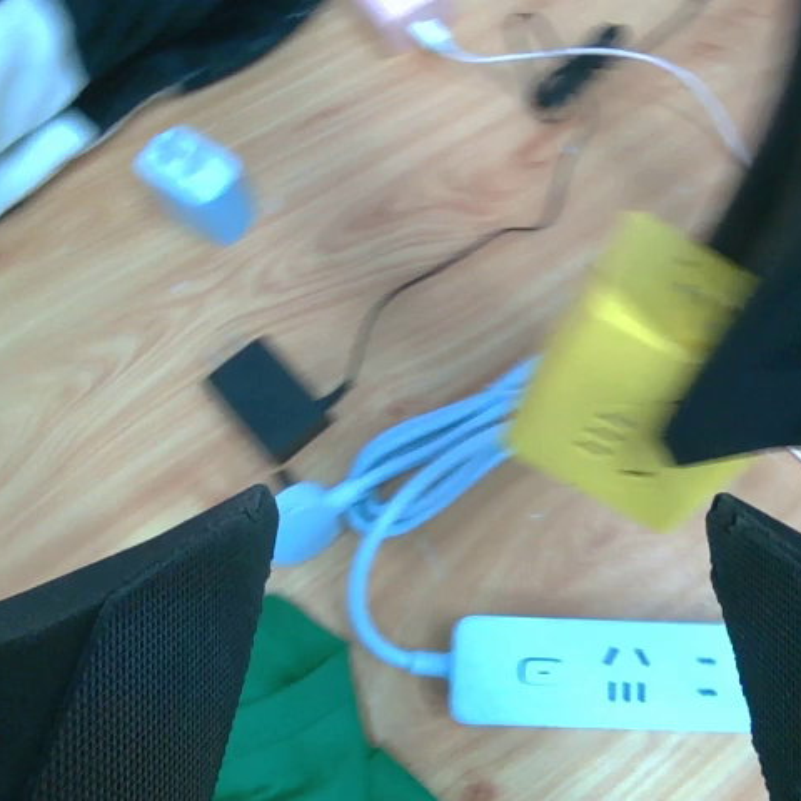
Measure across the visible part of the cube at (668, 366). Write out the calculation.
Real size ~ 7.6 cm
Endpoints: (597, 500), (724, 261)
Size in pixels = sqrt((724 - 597)**2 + (500 - 261)**2) = 271 px
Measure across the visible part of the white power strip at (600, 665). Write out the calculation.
Real size ~ 4.3 cm
Endpoints: (599, 728), (602, 619)
Size in pixels = sqrt((602 - 599)**2 + (728 - 619)**2) = 109 px
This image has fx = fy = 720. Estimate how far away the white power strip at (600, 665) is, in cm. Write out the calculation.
Depth = focal length * real size / size in pixels = 720 * 4.3 / 109 = 28.4 cm
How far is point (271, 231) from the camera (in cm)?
37.3
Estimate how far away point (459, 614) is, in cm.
33.0
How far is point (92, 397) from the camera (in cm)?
34.2
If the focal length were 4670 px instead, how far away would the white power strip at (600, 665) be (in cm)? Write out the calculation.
Depth = focal length * real size / size in pixels = 4670 * 4.3 / 109 = 184.2 cm
